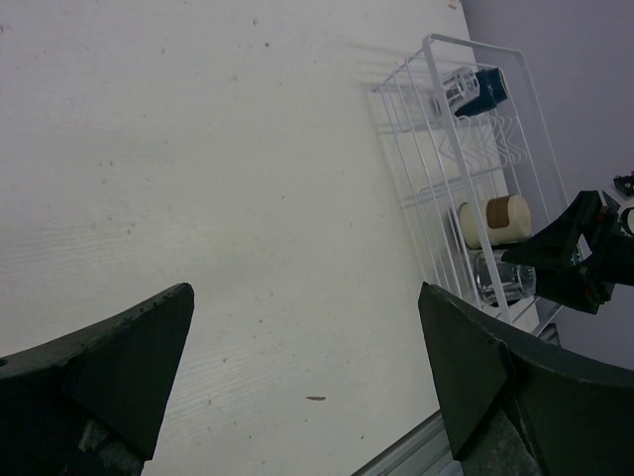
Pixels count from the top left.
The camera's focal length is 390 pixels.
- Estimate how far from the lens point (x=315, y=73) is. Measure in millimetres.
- roughly 487 mm
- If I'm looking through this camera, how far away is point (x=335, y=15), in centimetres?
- roughly 53.2 cm
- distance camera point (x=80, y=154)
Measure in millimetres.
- roughly 304 mm
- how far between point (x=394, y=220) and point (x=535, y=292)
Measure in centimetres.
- roughly 22.1 cm
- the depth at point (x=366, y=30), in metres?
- roughly 0.570 m
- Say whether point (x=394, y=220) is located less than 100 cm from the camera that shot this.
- yes
